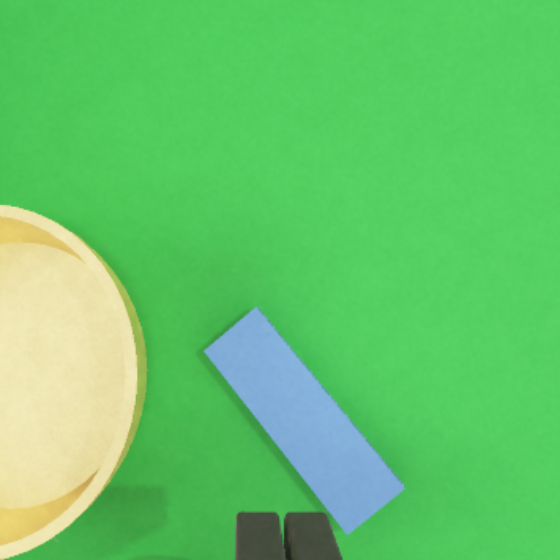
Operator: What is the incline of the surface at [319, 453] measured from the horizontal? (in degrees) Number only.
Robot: 0
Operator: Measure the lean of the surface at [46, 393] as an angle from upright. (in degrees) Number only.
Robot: 90
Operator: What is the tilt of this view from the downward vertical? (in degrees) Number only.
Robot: 8
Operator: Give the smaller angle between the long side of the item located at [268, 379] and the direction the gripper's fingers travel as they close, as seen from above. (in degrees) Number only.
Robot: 50
